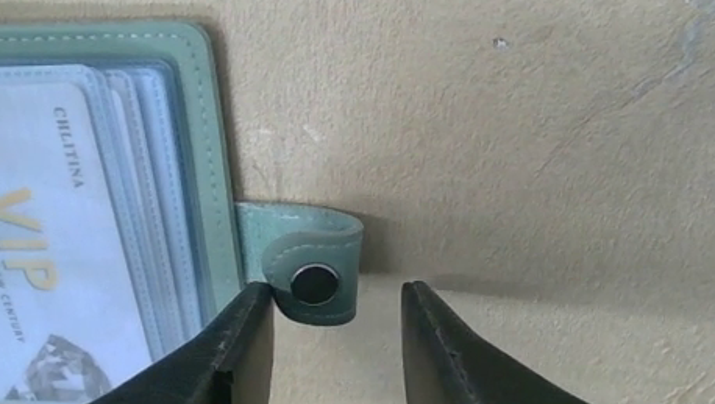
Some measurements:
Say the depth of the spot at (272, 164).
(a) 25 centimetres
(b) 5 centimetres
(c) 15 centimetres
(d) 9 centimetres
c
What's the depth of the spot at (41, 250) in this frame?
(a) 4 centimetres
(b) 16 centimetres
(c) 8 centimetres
b
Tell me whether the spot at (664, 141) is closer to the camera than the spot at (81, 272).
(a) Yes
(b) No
a
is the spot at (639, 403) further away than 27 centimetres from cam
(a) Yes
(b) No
b
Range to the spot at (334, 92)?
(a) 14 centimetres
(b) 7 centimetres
a
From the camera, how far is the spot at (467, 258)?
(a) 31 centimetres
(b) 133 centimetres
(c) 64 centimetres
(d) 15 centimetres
d
